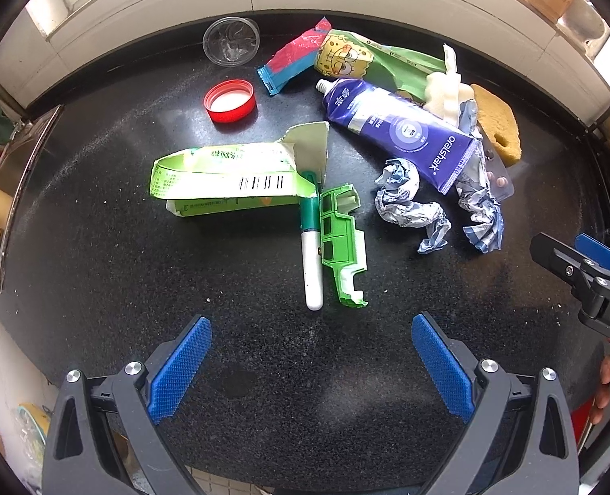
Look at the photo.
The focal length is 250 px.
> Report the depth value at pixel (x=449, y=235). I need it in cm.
Approx. 19.0 cm.
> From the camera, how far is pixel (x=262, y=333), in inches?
Approx. 6.8 in.
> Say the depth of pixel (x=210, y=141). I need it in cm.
Approx. 21.4 cm.
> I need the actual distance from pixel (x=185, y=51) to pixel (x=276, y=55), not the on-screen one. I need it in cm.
Approx. 20.0 cm.
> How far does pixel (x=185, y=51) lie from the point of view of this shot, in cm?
Approx. 26.2 cm.
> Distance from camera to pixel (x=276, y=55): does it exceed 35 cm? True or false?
False.
